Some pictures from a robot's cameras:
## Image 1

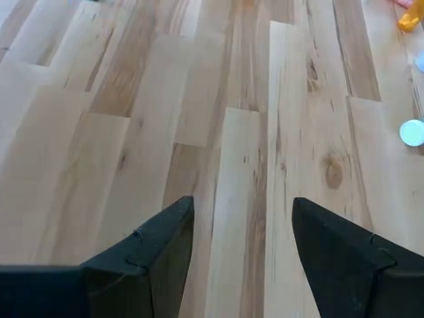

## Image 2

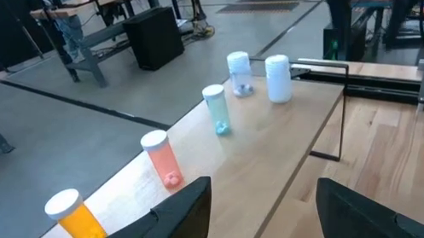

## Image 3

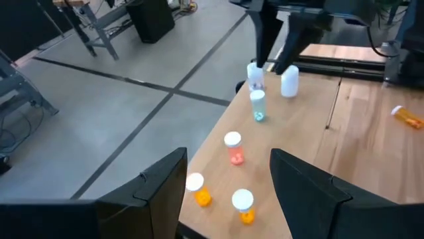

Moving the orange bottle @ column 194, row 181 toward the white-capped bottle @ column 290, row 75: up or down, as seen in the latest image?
Up
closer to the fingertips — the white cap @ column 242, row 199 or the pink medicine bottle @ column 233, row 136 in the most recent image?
The white cap
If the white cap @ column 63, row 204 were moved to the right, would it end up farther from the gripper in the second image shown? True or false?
False
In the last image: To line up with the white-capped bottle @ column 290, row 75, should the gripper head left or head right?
Right
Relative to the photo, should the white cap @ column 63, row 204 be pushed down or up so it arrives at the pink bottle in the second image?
Up
